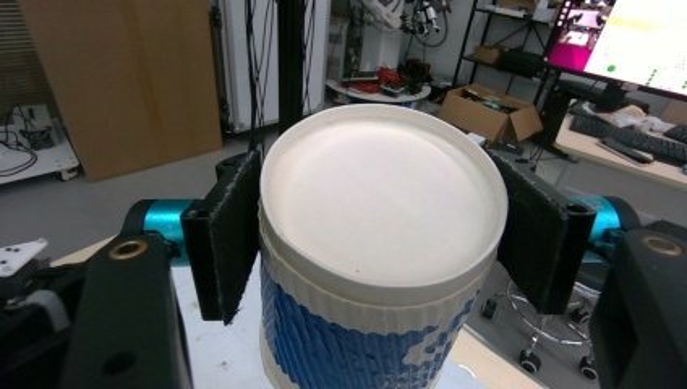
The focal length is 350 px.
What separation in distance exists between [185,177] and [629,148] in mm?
1987

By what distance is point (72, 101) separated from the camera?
1.593m

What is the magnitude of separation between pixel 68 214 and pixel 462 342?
5.844 feet

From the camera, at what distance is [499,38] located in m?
2.909

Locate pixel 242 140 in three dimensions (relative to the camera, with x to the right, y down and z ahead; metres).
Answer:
(-0.664, -0.354, 2.317)

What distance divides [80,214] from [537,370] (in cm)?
197.2

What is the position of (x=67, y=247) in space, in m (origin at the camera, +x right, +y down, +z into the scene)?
(-1.142, 0.220, 1.445)

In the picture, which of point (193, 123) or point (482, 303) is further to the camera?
point (193, 123)

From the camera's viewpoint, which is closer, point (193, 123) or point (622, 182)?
point (622, 182)

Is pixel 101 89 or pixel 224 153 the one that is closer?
pixel 101 89

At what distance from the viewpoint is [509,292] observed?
147.0 centimetres

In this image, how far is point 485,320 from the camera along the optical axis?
1.377 m

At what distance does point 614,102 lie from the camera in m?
1.454

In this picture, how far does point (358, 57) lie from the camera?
3.151m

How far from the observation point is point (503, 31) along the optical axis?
9.429 ft

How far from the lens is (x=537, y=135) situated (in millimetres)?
2652

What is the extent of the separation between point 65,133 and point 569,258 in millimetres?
2488

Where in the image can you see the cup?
(381, 243)
